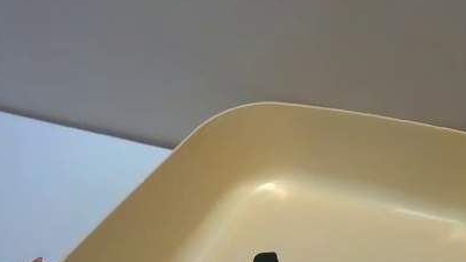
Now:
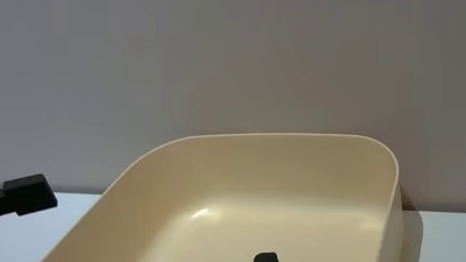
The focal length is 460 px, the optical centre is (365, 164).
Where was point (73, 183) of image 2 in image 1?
[127, 127]
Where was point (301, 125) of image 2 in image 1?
[409, 110]
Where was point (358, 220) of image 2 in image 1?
[449, 227]
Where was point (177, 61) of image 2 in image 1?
[280, 13]
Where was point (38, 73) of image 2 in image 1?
[113, 3]
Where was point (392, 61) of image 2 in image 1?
out of view
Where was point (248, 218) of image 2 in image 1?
[320, 201]
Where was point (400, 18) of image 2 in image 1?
out of view
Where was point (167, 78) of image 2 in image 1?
[263, 31]
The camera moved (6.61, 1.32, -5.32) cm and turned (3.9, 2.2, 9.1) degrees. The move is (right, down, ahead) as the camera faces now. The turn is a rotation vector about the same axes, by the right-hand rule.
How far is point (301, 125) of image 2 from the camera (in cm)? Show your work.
In image 1: (409, 110)
Lens distortion: small
With the camera's turn undone = (409, 110) rotated by (-3.9, -2.2, -9.1) degrees = (385, 137)
Parallax in x = 385 - 301 = 84 px
Pixels from centre = 385 - 365 = 20 px
Depth = (focal length * move right - pixels from centre * move ahead) / parallax = (460 * 6.61 - 20 * (-5.32)) / 84 = (3040.6 - (-106.4)) / 84 = 3147 / 84 = 37.5 cm
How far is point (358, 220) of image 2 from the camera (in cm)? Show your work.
In image 1: (449, 227)
Lens distortion: small
With the camera's turn undone = (449, 227) rotated by (-3.9, -2.2, -9.1) degrees = (443, 246)
Parallax in x = 443 - 358 = 85 px
Pixels from centre = 443 - 365 = 78 px
Depth = (focal length * move right - pixels from centre * move ahead) / parallax = (460 * 6.61 - 78 * (-5.32)) / 85 = (3040.6 - (-414.96)) / 85 = 3455.56 / 85 = 40.7 cm
